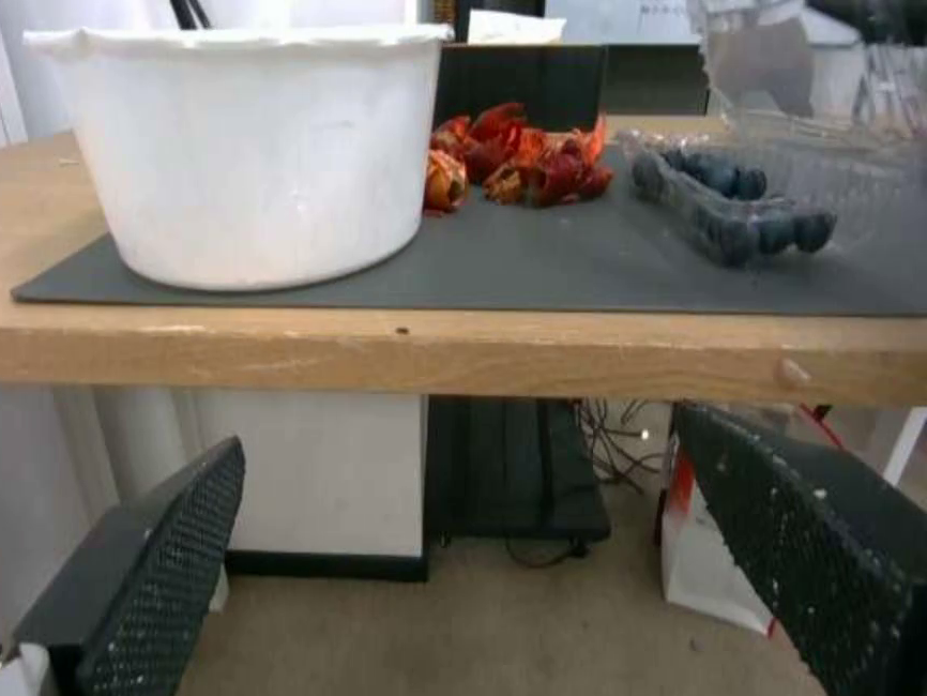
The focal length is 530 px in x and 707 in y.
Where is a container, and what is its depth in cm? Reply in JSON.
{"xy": [254, 156], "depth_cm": 23.1}
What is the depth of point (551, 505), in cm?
125.1
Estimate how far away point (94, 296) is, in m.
0.266
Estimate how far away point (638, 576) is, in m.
1.178
